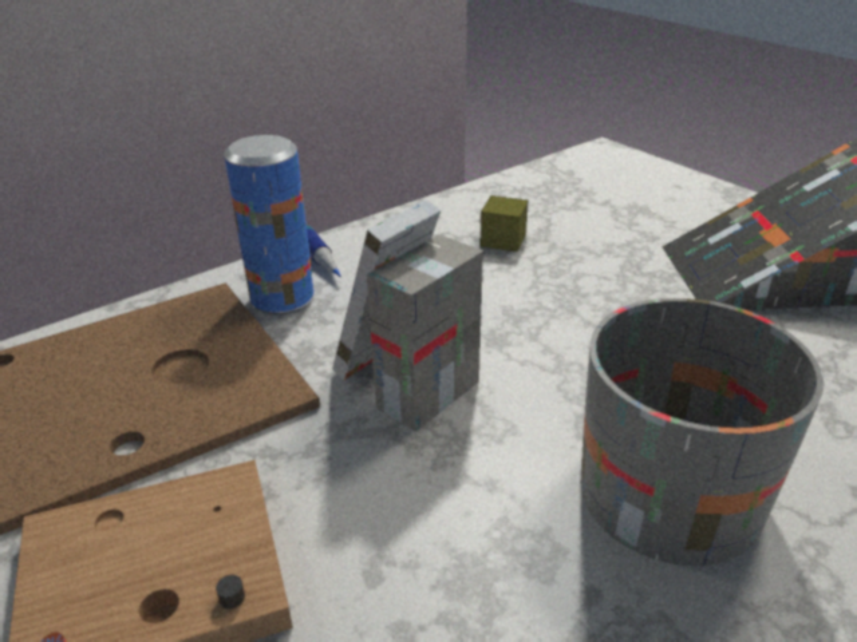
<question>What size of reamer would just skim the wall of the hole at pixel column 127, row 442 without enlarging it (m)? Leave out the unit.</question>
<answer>0.02</answer>
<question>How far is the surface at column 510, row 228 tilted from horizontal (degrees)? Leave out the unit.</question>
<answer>90</answer>
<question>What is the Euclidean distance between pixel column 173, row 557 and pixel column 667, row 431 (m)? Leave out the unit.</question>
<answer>0.26</answer>
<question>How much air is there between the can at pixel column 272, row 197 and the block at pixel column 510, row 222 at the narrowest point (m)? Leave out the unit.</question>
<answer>0.16</answer>
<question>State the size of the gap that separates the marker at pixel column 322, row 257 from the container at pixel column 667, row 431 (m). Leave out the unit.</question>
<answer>0.27</answer>
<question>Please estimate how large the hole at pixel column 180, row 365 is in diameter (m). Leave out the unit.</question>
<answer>0.04</answer>
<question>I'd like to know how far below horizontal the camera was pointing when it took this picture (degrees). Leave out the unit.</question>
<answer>34</answer>
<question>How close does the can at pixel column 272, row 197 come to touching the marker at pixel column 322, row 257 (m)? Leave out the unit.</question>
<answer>0.02</answer>
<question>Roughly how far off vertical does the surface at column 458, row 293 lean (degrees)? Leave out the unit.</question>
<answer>0</answer>
